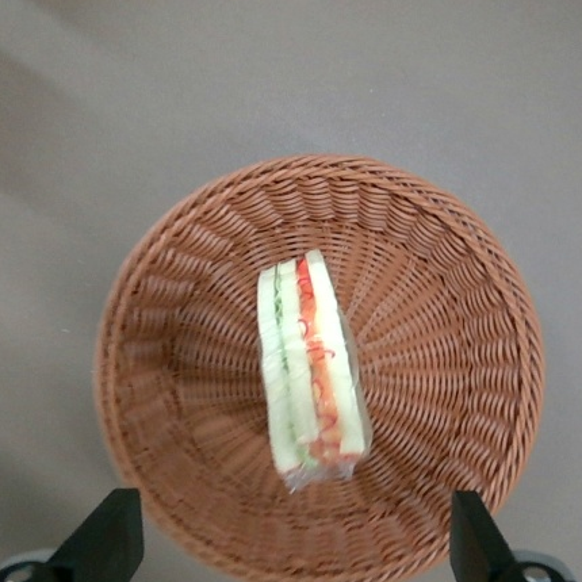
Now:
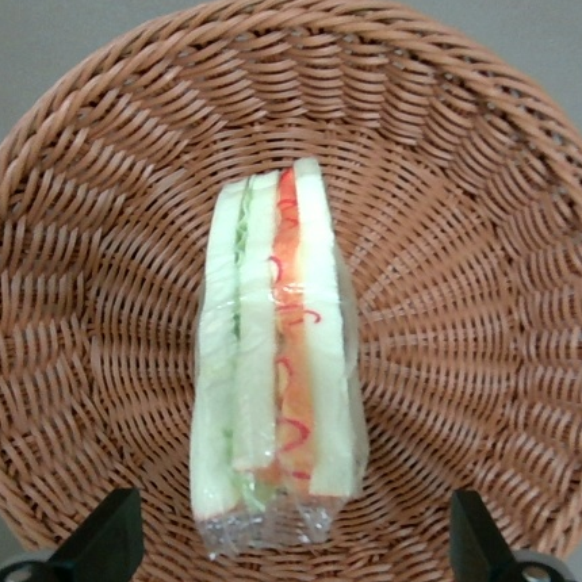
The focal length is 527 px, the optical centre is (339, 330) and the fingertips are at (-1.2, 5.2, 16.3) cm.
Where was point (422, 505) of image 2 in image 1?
[415, 473]
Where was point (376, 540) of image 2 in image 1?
[386, 501]
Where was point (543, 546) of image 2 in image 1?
[493, 486]
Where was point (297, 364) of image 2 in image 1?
[324, 382]
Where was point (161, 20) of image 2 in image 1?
[217, 180]
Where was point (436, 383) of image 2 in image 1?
[414, 387]
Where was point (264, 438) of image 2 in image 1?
[312, 425]
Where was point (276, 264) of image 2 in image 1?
[304, 324]
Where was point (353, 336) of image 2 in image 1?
[355, 362]
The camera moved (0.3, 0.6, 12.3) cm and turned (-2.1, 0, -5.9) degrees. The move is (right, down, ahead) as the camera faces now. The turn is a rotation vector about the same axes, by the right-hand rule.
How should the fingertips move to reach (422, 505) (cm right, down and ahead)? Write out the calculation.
Match in image 1: (415, 473)
Lens distortion: small
With the camera's turn undone = (415, 473) rotated by (2.1, 0, 5.9) degrees = (400, 459)
Parallax in y = 459 - 505 = -46 px
Pixels from centre = 459 - 330 = 129 px
Depth = (focal length × move down - pixels from centre × move ahead) / parallax = (527 × 0.6 - 129 × 12.3) / (-46) = (316.2 - 1586.7) / (-46) = -1270.5 / (-46) = 27.6 cm
Right of the camera = (x - centre x) × depth / focal length = (422 - 339) × 27.6 / 527 = 4.3 cm
Down from the camera = (y - centre y) × depth / focal length = (505 - 330) × 27.6 / 527 = 9.2 cm
From the fingertips = (right, down, depth) - fingertips = (4.3, 9.2, 27.6) - (-1.2, 5.2, 16.3) = (5.5, 4.0, 11.3) cm
Between the fingers? no
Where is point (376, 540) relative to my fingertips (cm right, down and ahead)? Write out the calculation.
Match in image 1: (386, 501)
Lens distortion: small
With the camera's turn undone = (386, 501) rotated by (2.1, 0, 5.9) degrees = (369, 484)
Parallax in y = 484 - 540 = -56 px
Pixels from centre = 484 - 330 = 154 px
Depth = (focal length × move down - pixels from centre × move ahead) / parallax = (527 × 0.6 - 154 × 12.3) / (-56) = (316.2 - 1894.2) / (-56) = -1578 / (-56) = 28.2 cm
Right of the camera = (x - centre x) × depth / focal length = (376 - 339) × 28.2 / 527 = 2.0 cm
Down from the camera = (y - centre y) × depth / focal length = (540 - 330) × 28.2 / 527 = 11.2 cm
From the fingertips = (right, down, depth) - fingertips = (2.0, 11.2, 28.2) - (-1.2, 5.2, 16.3) = (3.2, 6.0, 11.9) cm
Between the fingers? no
